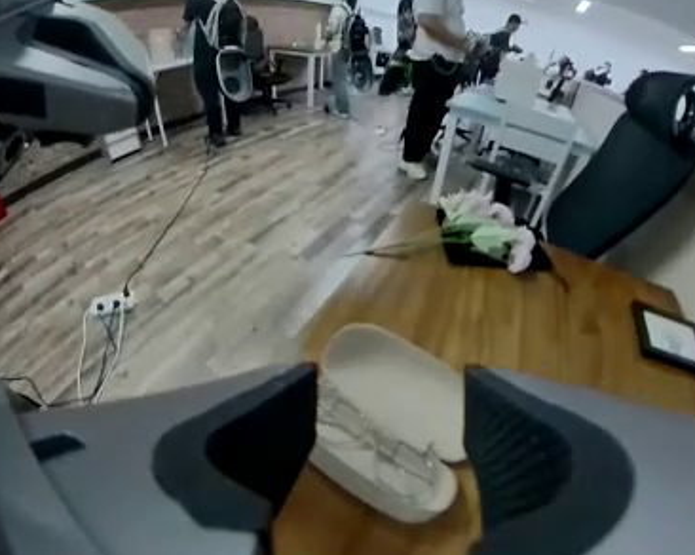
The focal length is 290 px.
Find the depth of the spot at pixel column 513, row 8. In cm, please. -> approx. 249.5 cm
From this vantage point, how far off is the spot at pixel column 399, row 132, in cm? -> approx. 292.5 cm
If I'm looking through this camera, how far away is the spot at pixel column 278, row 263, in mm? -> approx. 1464 mm
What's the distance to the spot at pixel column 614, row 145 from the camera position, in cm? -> approx. 57.3 cm
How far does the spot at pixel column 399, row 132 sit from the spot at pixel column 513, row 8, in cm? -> approx. 272.7 cm
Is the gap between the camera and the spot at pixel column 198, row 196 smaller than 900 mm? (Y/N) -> N
